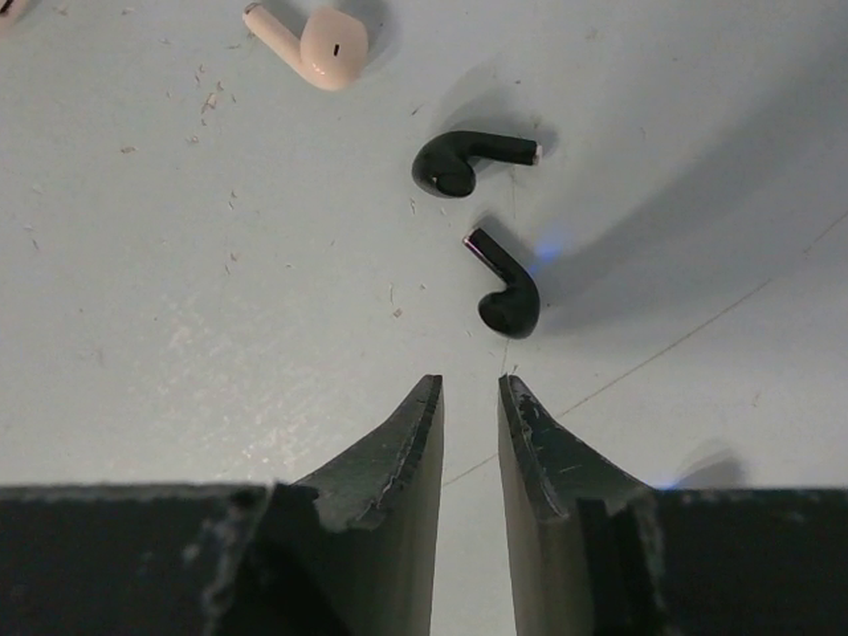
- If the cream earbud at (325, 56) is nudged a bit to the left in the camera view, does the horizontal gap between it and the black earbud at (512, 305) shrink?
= no
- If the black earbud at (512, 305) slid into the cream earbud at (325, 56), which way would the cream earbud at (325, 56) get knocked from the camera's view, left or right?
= left
